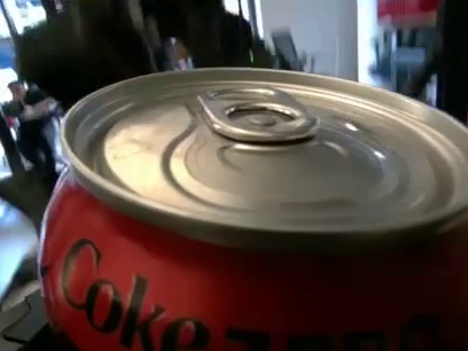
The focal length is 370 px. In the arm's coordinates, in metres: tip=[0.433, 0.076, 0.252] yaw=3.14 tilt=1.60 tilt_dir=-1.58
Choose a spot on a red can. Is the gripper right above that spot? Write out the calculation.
Red can: at (262, 257)
Going straight down, the gripper lands at: (225, 274)
Error right in the picture ≈ 0.008 m
Error up in the picture ≈ -0.051 m, after correcting for the viewing angle (in raw pixels, the point is above the landing spot)
Picture right, in the arm's axes = (cos(yaw), sin(yaw)) = (cos(3.14), sin(3.14)) = (-1.000, 0.002)
Picture up, in the arm's axes = (-sin(yaw), cos(yaw)) = (-0.002, -1.000)
Move = error right × picture right + error up × picture up = 0.008 × (-1.000, 0.002) + (-0.051) × (-0.002, -1.000) = (-0.008, 0.051) m
Target = tip + move = (0.433, 0.076) + (-0.008, 0.051) = (0.425, 0.127) m
Distance to move = √((-0.008)² + 0.051²) = 0.052 m
Lined up (within 0.02 m)? 0.052 ≥ 0.02, so no
